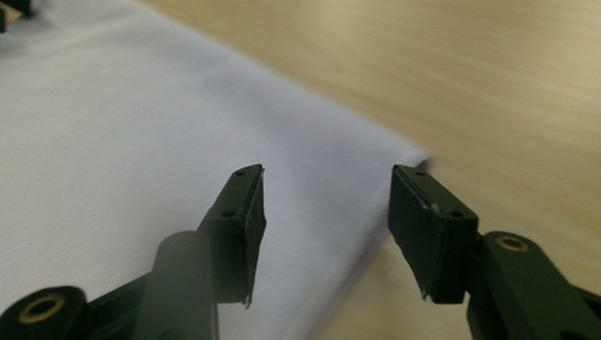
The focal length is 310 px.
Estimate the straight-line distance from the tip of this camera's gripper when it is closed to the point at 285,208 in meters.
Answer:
0.045

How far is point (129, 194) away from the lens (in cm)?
17.5

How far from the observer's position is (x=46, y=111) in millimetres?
226

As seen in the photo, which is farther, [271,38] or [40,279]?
[271,38]

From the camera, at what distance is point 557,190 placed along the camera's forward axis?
139 mm

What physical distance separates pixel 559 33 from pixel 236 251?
0.755 feet

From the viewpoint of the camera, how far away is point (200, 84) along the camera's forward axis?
213 mm

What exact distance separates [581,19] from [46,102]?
0.370m

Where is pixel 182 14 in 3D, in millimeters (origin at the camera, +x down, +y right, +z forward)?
(-132, -101, 261)

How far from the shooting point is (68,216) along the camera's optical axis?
0.571ft

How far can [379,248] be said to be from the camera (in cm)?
12.9

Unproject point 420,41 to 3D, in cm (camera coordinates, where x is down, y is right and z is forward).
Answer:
(-8.4, 7.9, 20.1)

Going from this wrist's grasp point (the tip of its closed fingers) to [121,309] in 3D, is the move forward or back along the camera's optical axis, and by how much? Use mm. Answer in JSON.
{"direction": "back", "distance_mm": 54}

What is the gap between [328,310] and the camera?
5.05 inches

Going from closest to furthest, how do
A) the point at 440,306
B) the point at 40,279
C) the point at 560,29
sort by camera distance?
the point at 440,306 → the point at 40,279 → the point at 560,29

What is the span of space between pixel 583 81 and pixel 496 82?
1.65 inches

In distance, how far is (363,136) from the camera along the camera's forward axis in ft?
0.544

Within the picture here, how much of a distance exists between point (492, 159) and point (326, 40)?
0.132m

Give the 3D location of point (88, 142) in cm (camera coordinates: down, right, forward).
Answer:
(-1.8, -14.0, 20.2)

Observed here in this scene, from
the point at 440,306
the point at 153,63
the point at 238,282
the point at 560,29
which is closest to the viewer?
the point at 238,282

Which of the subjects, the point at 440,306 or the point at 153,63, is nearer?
the point at 440,306

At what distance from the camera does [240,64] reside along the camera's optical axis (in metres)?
0.216

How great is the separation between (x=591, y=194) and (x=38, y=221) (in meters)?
0.281

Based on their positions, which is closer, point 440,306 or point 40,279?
point 440,306

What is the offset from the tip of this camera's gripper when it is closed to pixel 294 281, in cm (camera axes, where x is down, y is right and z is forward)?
(3.8, -1.1, 1.1)

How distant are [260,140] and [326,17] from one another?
11.6 cm

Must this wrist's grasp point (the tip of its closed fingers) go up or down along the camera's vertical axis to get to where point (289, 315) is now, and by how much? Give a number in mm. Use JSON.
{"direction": "down", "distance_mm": 55}
